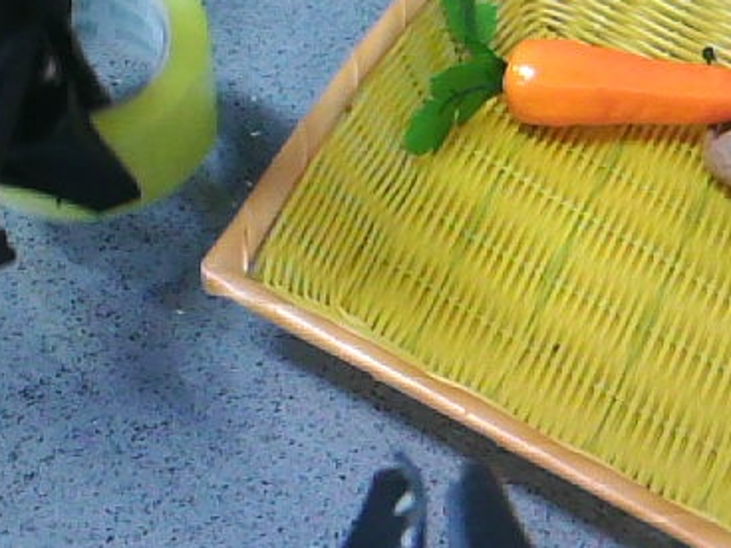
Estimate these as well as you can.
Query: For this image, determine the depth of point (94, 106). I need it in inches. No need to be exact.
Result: ~14 inches
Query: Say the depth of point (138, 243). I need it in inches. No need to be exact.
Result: ~17 inches
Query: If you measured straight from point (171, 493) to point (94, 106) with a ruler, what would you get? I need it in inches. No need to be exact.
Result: ~6 inches
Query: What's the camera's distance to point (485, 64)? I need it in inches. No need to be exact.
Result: ~18 inches
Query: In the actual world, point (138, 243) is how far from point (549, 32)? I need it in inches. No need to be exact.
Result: ~9 inches
